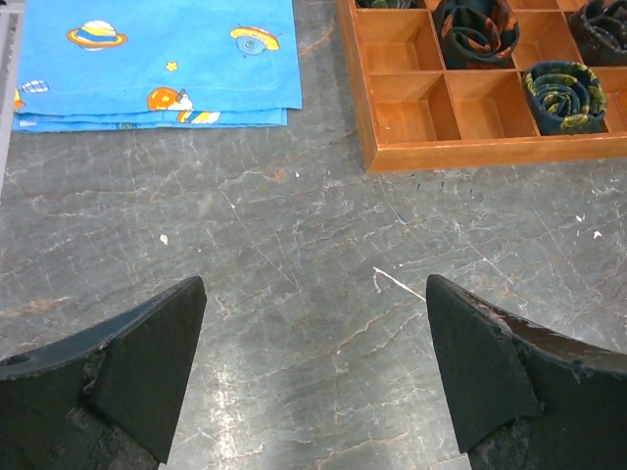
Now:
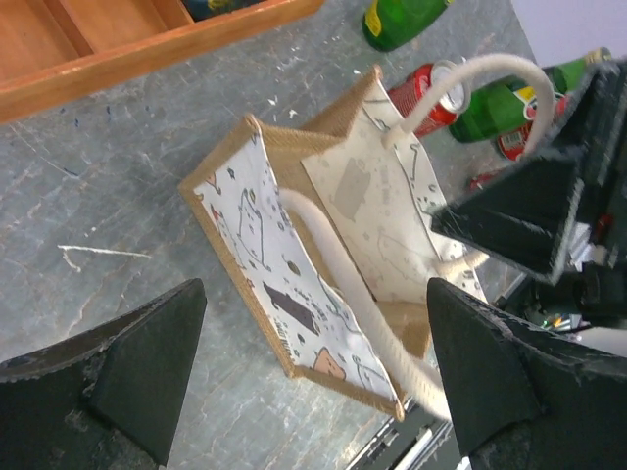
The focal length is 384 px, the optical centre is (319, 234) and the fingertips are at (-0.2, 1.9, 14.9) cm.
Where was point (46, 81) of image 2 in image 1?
[424, 149]
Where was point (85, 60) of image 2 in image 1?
[454, 142]
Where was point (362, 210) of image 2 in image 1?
out of view
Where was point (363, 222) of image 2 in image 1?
out of view
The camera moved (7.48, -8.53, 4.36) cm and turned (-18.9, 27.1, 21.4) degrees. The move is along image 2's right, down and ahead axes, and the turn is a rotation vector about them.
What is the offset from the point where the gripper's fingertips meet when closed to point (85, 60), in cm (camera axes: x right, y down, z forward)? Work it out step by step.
Match in image 1: (454, 142)
Lens distortion: small
Corrected for the turn = (454, 142) rotated by (18.9, -27.1, -21.4) degrees = (201, -18)
Disparity in x = 201 - 85 = 116 px
Pixels from centre = 201 - 319 = -118 px
Depth = (focal length × move right - pixels from centre × move ahead) / disparity = (384 × 7.48 - (-118) × 4.36) / 116 = (2872.32 - (-514.48)) / 116 = 3386.8 / 116 = 29.2 cm
Right of the camera ≈ -18.1 cm
Down from the camera ≈ -13.4 cm
From the fingertips = (right, down, depth) - fingertips = (-18.1, -13.4, 29.2) - (-0.2, 1.9, 14.9) = (-17.9, -15.3, 14.3) cm
Would the fingertips close on that exact spot? no
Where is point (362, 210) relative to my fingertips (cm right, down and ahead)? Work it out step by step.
Match in image 1: out of view, so can't triangulate
Estimated depth ≈ 36.9 cm
Right of the camera = (x - centre x) × depth / focal length = (362 - 319) × 36.9 / 384 = 4.1 cm
Down from the camera = (y - centre y) × depth / focal length = (210 - 234) × 36.9 / 384 = -2.3 cm
From the fingertips = (right, down, depth) - fingertips = (4.1, -2.3, 36.9) - (-0.2, 1.9, 14.9) = (4.3, -4.2, 22.0) cm
Would the fingertips close on that exact spot? no
